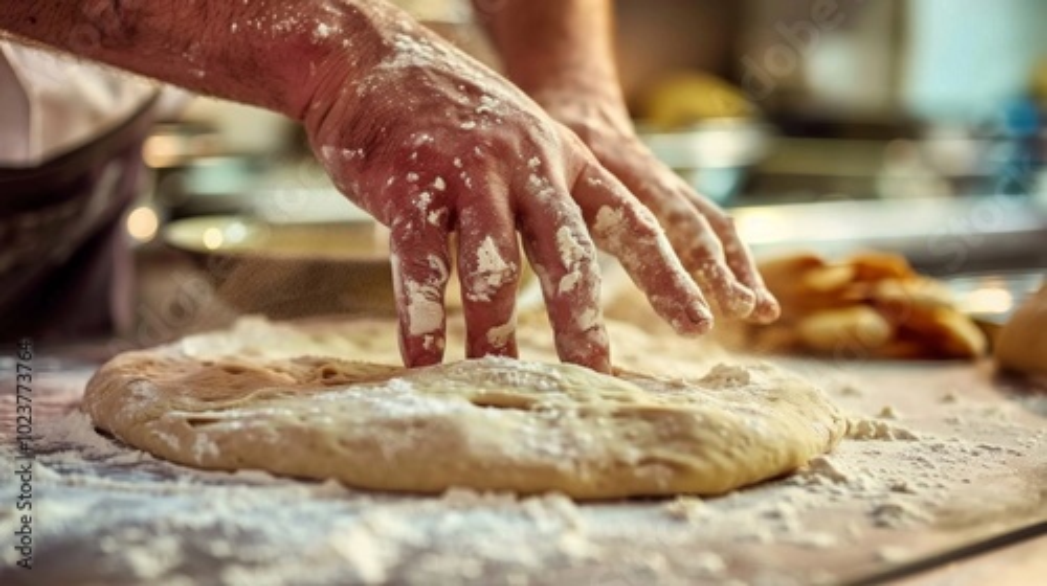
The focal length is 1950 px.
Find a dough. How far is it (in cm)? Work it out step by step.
Position in the image: (461, 421)
Edges: (84, 402), (838, 440)
Apparent span = √((838 - 84)² + (440 - 402)²) = 755 px
True span ≈ 34.0 cm
Depth = focal length × true span / apparent span = 1950 × 34.0 / 755 = 87.8 cm
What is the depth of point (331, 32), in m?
0.97
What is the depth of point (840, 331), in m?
1.25
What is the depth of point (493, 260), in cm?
91.1
